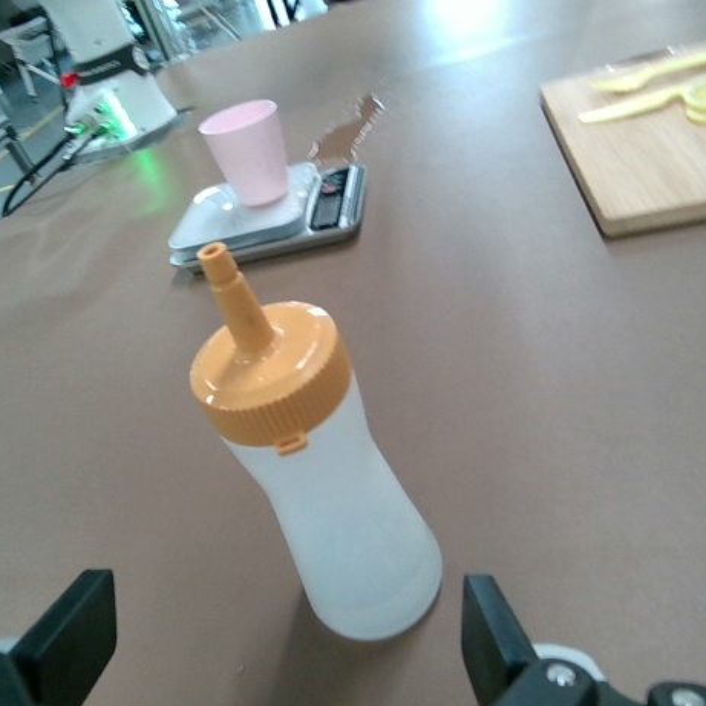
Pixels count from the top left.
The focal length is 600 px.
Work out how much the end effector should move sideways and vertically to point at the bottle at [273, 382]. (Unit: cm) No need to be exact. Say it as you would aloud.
one centimetre to the left, five centimetres up
